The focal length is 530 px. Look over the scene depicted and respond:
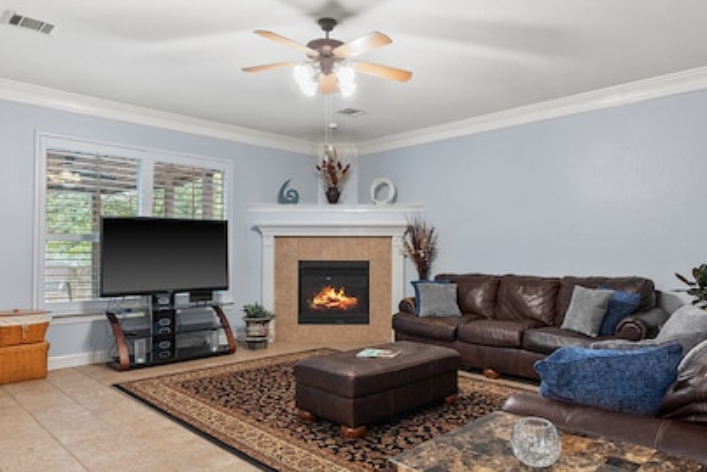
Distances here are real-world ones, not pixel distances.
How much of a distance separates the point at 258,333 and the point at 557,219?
11.2 feet

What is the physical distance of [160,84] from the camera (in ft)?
15.7

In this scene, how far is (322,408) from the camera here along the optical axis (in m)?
3.28

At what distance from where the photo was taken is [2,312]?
15.5 feet

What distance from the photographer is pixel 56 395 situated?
4091mm

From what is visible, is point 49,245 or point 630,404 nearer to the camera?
point 630,404

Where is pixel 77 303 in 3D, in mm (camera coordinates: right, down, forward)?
(-2677, 661, 5156)

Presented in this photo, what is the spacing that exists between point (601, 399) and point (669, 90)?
149 inches

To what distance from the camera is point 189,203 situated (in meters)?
6.00

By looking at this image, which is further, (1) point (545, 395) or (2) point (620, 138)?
(2) point (620, 138)

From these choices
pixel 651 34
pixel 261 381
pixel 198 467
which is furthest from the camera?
pixel 261 381

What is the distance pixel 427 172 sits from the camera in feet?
21.1

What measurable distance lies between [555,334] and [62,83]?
4808 millimetres

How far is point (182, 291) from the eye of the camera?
549 centimetres

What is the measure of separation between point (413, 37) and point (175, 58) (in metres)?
1.84

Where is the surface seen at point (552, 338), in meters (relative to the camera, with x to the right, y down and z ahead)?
(1.65, 0.85, 4.34)

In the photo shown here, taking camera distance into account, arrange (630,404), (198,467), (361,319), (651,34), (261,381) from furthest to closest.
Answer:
(361,319)
(261,381)
(651,34)
(198,467)
(630,404)

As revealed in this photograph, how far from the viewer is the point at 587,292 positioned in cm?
450

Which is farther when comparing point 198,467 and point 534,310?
point 534,310

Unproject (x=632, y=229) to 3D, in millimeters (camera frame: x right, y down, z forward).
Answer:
(2528, -51, 4755)

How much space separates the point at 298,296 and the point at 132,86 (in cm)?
297

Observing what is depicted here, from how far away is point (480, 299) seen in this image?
5.38m

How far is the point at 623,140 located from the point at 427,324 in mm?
2486
